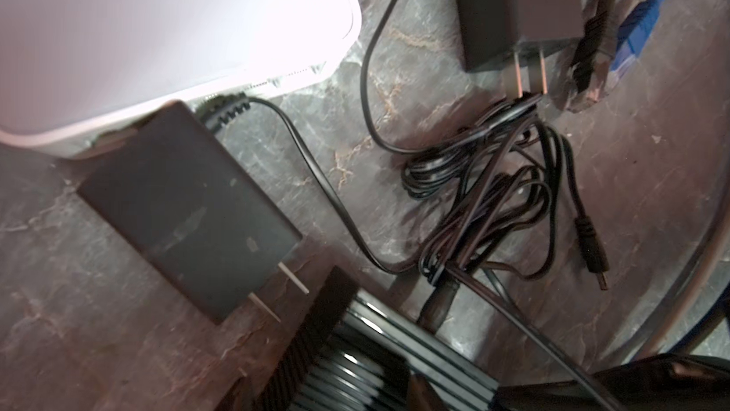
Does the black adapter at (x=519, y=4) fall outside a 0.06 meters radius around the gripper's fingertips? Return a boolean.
true

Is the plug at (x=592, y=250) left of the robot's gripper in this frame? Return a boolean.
false

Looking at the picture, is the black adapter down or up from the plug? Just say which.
up

